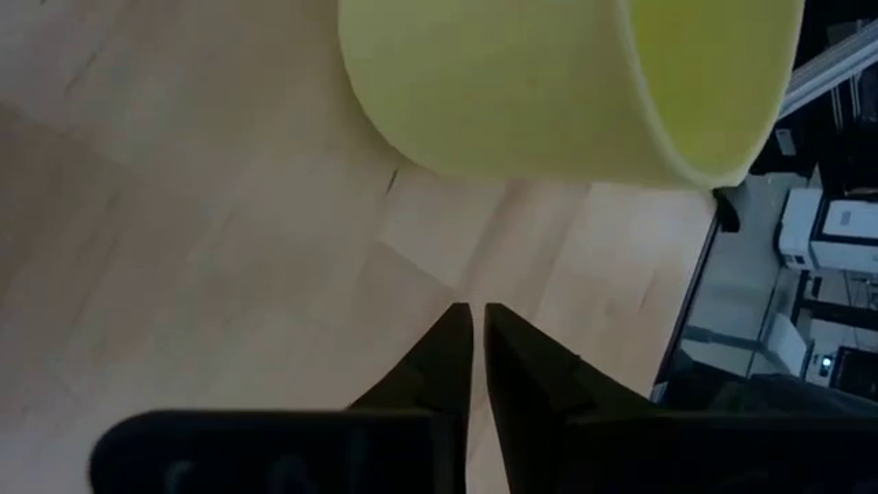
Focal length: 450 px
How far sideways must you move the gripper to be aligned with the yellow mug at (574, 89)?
right 1.3 cm
